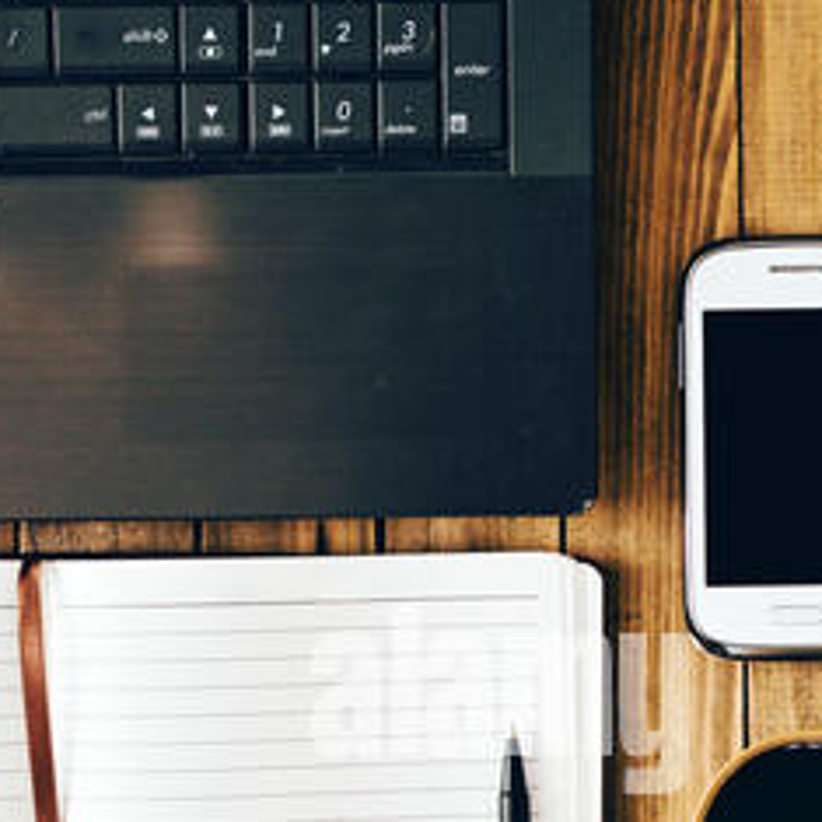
From where the picture was taken, the keyboard key @ (473, 78) is about 530 mm away.
The distance from the spot at (40, 617) to the keyboard key @ (473, 78) is 182 mm.
In this image, the depth of the spot at (40, 617) is roughly 584 mm.
Judging by eye, the spot at (746, 659) is 591 mm from the camera.
The estimated distance from the spot at (536, 40) to the white smartphone @ (795, 449) is 124 mm.
